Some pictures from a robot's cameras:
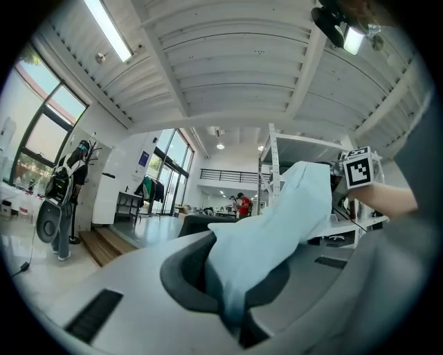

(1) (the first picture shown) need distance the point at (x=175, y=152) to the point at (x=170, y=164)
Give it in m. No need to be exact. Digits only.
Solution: 0.8
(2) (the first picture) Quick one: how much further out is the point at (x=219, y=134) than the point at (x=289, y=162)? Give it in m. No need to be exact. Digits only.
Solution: 4.7
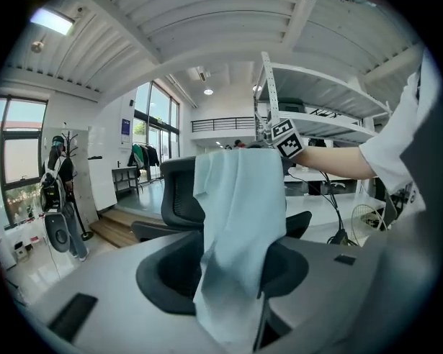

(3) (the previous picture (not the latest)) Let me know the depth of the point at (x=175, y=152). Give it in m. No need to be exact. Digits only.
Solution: 5.0
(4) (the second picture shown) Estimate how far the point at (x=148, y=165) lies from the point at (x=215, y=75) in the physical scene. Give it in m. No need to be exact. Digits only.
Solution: 5.3
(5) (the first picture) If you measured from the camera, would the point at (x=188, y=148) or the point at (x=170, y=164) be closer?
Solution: point at (x=170, y=164)
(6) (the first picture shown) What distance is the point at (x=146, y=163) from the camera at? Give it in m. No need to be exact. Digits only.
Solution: 3.0
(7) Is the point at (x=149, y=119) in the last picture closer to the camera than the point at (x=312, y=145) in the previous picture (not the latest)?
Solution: No.
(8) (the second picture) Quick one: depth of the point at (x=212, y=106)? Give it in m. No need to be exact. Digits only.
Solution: 6.0
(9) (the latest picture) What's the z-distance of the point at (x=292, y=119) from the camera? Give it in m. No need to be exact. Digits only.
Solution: 0.6
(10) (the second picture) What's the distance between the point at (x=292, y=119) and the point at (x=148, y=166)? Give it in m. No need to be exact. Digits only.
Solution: 3.9
